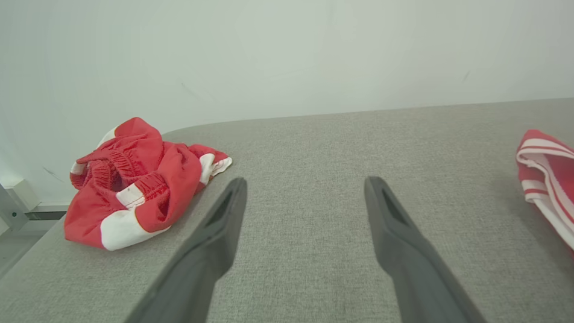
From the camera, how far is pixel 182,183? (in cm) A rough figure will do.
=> About 28cm.
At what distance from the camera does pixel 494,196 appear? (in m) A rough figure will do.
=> Close to 0.24m.
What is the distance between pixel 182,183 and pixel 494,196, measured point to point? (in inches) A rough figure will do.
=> That's roughly 11in.
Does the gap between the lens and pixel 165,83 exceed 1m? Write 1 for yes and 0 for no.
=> 0
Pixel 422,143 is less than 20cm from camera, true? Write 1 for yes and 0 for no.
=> 0
